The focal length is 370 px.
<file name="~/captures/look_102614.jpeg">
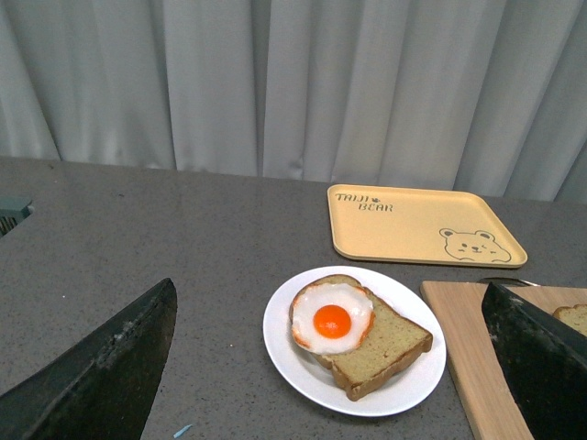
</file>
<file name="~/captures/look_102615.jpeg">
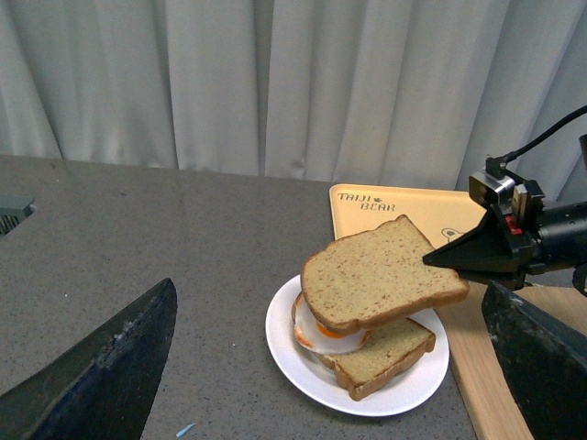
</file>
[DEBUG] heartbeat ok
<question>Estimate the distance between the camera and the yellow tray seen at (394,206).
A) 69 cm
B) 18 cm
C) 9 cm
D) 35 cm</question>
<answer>A</answer>
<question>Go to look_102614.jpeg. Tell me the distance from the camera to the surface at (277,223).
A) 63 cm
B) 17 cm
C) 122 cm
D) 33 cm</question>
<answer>A</answer>
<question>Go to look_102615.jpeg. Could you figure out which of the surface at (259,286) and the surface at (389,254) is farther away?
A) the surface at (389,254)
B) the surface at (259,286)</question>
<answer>B</answer>
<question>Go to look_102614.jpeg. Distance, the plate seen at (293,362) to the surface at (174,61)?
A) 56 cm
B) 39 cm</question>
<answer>A</answer>
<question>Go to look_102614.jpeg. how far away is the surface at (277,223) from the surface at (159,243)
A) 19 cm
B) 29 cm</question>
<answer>A</answer>
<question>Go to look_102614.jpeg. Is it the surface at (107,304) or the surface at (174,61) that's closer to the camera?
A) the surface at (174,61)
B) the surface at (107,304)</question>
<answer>B</answer>
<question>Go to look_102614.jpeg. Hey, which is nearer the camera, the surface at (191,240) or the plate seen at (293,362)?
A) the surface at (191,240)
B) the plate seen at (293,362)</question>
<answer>B</answer>
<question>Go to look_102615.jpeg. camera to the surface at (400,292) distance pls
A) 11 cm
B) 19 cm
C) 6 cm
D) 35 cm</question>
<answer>D</answer>
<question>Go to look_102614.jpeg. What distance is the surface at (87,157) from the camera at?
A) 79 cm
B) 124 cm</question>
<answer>A</answer>
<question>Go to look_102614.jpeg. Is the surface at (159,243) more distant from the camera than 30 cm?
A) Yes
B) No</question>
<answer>A</answer>
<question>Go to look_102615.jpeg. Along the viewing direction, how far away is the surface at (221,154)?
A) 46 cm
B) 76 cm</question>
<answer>B</answer>
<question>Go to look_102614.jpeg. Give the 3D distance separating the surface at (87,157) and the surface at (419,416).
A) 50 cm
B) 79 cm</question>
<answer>B</answer>
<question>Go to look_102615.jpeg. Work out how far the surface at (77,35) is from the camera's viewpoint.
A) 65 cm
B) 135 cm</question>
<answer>A</answer>
